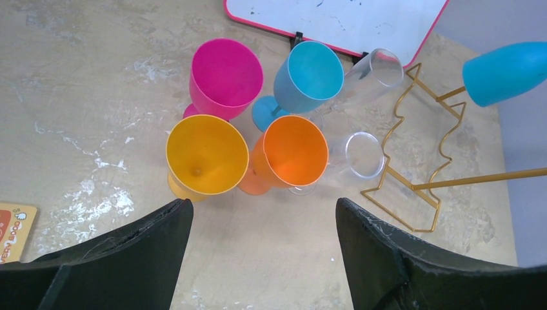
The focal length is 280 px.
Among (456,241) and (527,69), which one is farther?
(456,241)

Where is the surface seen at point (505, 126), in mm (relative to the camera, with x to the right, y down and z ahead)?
(642, -88, 772)

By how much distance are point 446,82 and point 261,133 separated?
543 mm

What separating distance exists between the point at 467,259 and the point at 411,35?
2.009ft

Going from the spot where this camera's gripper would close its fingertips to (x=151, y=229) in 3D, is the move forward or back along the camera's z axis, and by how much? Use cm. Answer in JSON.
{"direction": "back", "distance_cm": 4.9}

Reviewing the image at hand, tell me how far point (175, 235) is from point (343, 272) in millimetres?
436

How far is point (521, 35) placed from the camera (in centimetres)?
73.7

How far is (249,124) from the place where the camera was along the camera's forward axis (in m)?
0.484

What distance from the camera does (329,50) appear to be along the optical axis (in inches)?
14.63

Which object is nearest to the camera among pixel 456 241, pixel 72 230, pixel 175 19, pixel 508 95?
pixel 72 230

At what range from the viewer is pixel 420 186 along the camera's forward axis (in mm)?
515

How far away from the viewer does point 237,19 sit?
0.499m

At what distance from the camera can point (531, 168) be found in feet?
2.294

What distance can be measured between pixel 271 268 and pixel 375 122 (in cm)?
36.7

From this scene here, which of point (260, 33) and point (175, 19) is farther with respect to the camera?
point (260, 33)

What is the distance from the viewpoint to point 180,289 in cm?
39.0

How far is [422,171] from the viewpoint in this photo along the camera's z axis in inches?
24.21

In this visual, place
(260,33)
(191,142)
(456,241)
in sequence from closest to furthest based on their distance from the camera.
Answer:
(191,142) < (260,33) < (456,241)

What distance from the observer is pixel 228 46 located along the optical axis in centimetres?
32.5

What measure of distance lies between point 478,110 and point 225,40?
742mm

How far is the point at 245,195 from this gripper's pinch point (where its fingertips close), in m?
0.311

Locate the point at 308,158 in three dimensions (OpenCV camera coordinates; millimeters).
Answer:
(41, 1, 364)

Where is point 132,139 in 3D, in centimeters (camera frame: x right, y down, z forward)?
(-21.5, -2.7, 40.8)

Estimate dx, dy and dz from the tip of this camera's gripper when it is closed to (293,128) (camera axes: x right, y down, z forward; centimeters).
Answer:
(2.8, -6.2, 19.9)

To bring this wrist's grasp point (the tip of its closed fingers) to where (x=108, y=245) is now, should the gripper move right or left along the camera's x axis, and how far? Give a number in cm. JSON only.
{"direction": "left", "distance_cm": 4.3}

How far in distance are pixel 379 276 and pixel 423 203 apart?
1.917 feet
